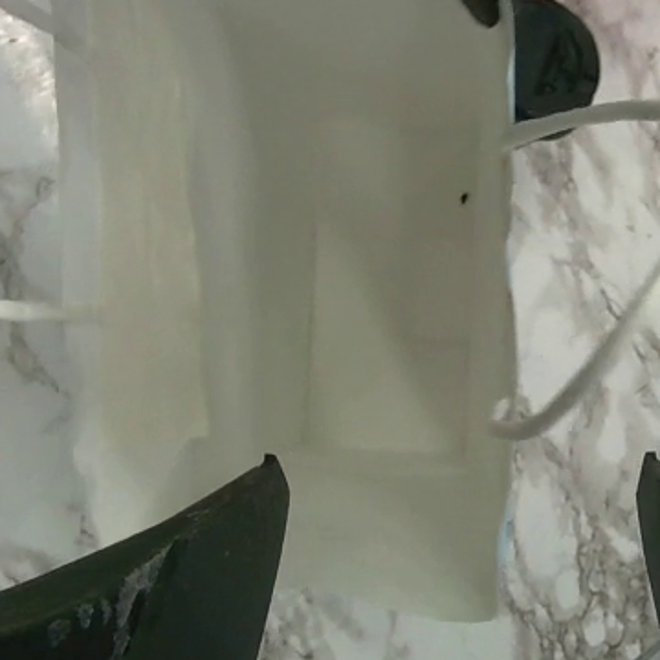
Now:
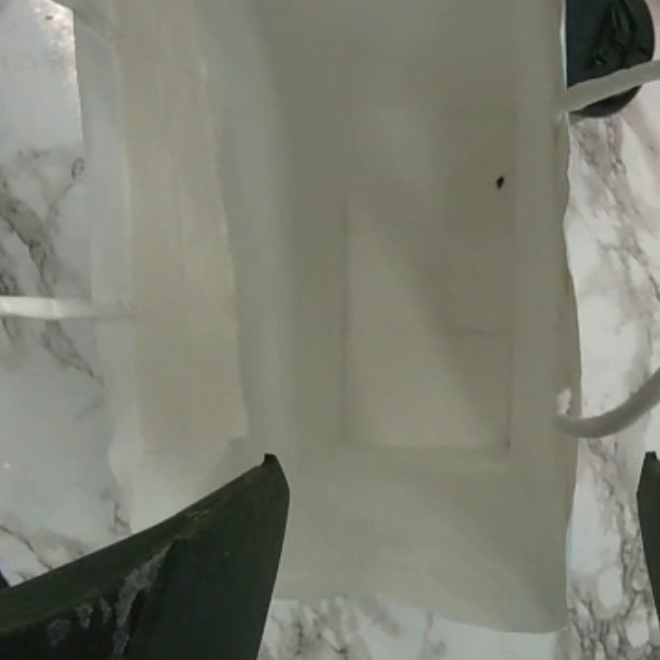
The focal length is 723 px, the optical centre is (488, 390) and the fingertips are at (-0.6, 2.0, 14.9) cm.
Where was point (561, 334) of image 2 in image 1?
[505, 343]
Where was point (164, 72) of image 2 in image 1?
[138, 91]
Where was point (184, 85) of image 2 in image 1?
[157, 102]
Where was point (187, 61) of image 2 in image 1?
[161, 80]
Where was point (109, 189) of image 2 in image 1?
[82, 200]
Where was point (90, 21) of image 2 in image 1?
[68, 43]
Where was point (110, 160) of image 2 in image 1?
[84, 172]
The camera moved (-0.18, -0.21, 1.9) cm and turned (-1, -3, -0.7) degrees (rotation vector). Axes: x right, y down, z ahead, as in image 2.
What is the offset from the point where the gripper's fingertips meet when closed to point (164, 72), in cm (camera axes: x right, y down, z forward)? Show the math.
In image 1: (138, 91)
Lens distortion: small
Corrected for the turn = (138, 91) rotated by (1, 3, 0.7) degrees = (185, 79)
Disparity in x = 185 - 164 = 21 px
Pixels from centre = 185 - 488 = -303 px
Depth = (focal length * move right - pixels from centre * move ahead) / disparity = (723 * (-0.18) - (-303) * 1.9) / 21 = (-130.14 - (-575.7)) / 21 = 445.56 / 21 = 21.2 cm
Right of the camera ≈ -9.7 cm
Down from the camera ≈ -9.5 cm
Offset = (right, down, depth) - fingertips = (-9.7, -9.5, 21.2) - (-0.6, 2.0, 14.9) = (-9.1, -11.5, 6.3) cm
Between the fingers? no
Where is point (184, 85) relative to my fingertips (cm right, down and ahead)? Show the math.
In image 1: (157, 102)
Lens distortion: small
Corrected for the turn = (157, 102) rotated by (1, 3, 0.7) degrees = (203, 90)
Disparity in x = 203 - 184 = 19 px
Pixels from centre = 203 - 488 = -285 px
Depth = (focal length * move right - pixels from centre * move ahead) / disparity = (723 * (-0.18) - (-285) * 1.9) / 19 = (-130.14 - (-541.5)) / 19 = 411.36 / 19 = 21.7 cm
Right of the camera ≈ -9.3 cm
Down from the camera ≈ -9.3 cm
Offset = (right, down, depth) - fingertips = (-9.3, -9.3, 21.7) - (-0.6, 2.0, 14.9) = (-8.7, -11.3, 6.8) cm
Between the fingers? no
